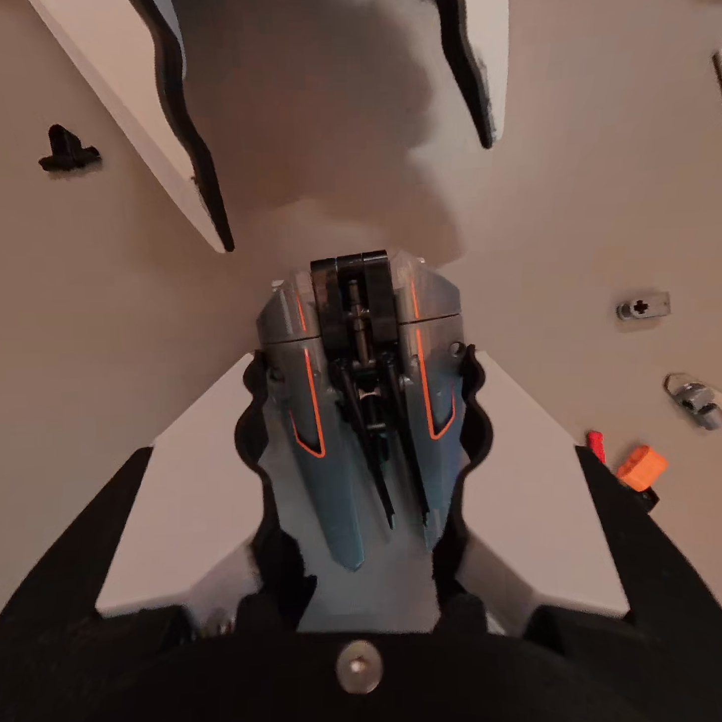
<question>Can you see whether point [399, 388] or point [402, 18] is farther from the camera?</question>
<answer>point [402, 18]</answer>
<question>what depth is point [245, 276] at
(Unit: centimeters)</question>
<answer>around 16.6 cm</answer>
<question>depth from camera for point [356, 603]
(Unit: centimeters)</question>
<answer>around 15.2 cm</answer>
<question>How far would I have to move to get from point [356, 603] to point [667, 16] in a straight line? (Unit: centimeters)</question>
<answer>around 24.7 cm</answer>
<question>Quick one: depth of point [457, 260]? (Unit: centimeters)</question>
<answer>around 15.7 cm</answer>
<question>How far is point [667, 16] from where the picture was taken? (Unit: centimeters)</question>
<answer>around 15.3 cm</answer>
